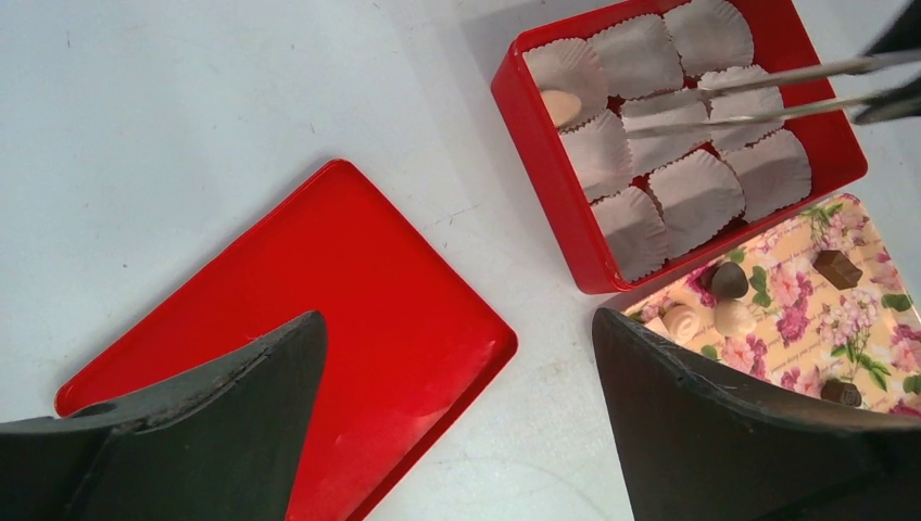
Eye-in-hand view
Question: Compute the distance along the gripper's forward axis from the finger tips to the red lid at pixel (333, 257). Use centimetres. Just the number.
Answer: 14.1

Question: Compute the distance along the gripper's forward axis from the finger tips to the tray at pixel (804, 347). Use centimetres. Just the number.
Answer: 11.9

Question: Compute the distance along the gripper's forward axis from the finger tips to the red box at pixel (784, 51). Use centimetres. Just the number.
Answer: 31.0

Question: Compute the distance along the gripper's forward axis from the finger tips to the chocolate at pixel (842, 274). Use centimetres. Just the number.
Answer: 17.0

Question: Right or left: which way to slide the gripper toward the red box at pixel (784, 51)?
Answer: right

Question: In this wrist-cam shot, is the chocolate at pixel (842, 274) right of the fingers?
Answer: Yes.

